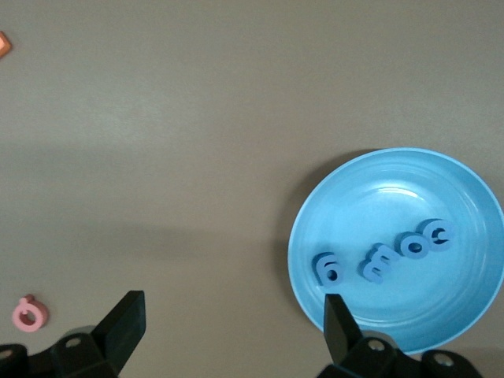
Prompt: What's the approach-axis offset to the blue plate at [379, 196] from the fingertips? Answer in a sentence.
Response: Depth-wise, along the approach, the blue plate at [379, 196] lies in front of the fingers by 5.2in.

Prompt: Which side of the fingers is the blue plate at [379, 196] on, and how far over? Answer in a sentence.
Response: The side offset from the fingertips to the blue plate at [379, 196] works out to 5.1in to the right.

